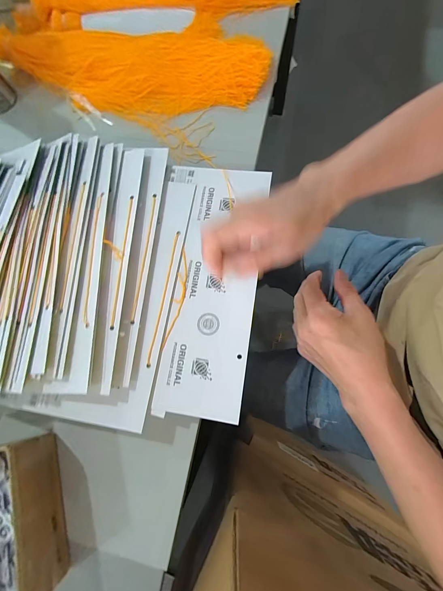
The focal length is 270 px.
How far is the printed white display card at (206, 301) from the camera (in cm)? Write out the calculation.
Edge pixels: (219, 169), (199, 419)
Real span ≈ 32.7 cm
Span in pixels = √((219 − 199)² + (419 − 169)²) = 251 px
Depth = focal length × real span / span in pixels = 270 × 32.7 / 251 = 35.2 cm
